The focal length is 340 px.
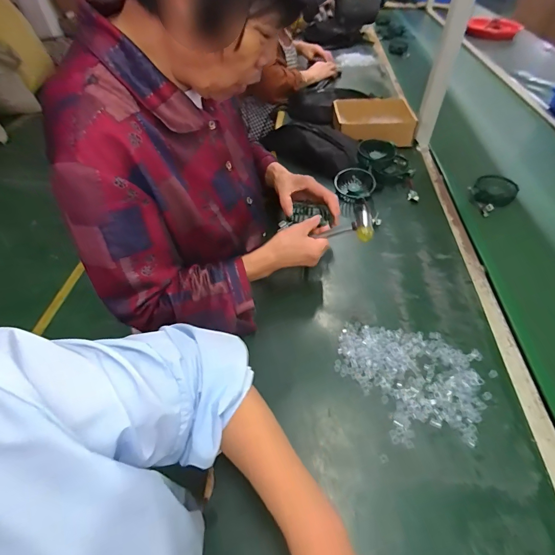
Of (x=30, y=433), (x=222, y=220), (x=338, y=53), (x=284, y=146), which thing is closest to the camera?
(x=30, y=433)

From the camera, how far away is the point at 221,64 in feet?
1.351

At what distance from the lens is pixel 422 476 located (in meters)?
0.405

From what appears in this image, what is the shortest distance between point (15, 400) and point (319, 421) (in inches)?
14.26

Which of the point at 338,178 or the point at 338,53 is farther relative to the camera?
the point at 338,53

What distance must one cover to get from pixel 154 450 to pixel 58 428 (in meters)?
0.112

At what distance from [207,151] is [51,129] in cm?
20.7

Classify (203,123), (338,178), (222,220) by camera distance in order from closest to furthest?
1. (203,123)
2. (222,220)
3. (338,178)

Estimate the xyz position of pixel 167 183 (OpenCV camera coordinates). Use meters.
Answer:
(-0.153, -0.130, 0.473)

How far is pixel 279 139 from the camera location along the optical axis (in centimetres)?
94.7

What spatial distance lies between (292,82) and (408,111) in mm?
419

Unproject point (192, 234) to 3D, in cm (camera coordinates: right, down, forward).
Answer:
(-13.1, -6.7, 52.7)

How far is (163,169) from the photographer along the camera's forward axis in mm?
462

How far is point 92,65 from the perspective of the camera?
1.318ft

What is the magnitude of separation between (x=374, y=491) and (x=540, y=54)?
90.07 inches

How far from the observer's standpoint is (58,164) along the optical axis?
39.0 centimetres

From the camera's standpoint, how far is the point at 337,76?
1.333m

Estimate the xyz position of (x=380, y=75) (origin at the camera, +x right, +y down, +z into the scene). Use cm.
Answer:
(41.0, -80.1, 135.3)

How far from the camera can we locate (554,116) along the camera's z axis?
1.094 metres

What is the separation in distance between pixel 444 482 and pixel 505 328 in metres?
0.274

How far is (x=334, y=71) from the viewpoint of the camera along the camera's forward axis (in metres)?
1.331

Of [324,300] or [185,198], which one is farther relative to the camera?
[324,300]

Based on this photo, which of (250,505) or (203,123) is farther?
(203,123)
